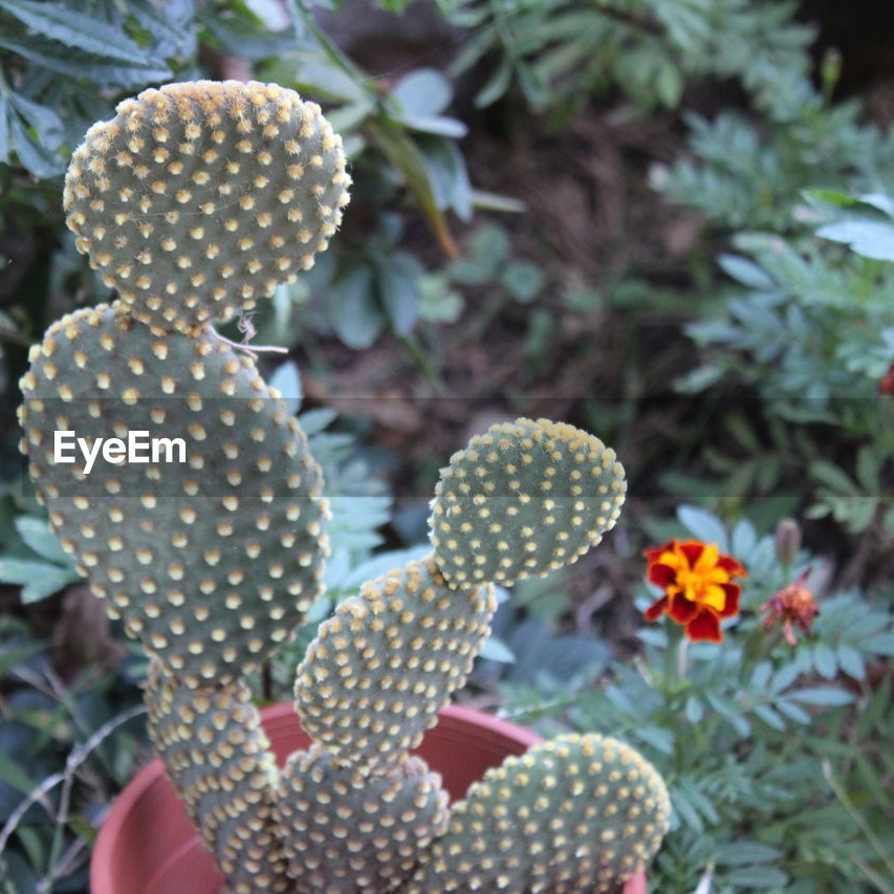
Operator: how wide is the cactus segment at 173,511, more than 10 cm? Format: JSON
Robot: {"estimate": false}
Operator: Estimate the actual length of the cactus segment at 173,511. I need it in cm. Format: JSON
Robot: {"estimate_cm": 9.4}
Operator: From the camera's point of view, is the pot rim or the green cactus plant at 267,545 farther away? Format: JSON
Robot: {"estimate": "pot rim"}
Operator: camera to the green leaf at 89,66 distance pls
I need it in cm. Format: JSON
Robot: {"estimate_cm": 50.3}
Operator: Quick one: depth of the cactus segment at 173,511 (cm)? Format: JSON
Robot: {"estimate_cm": 45.9}
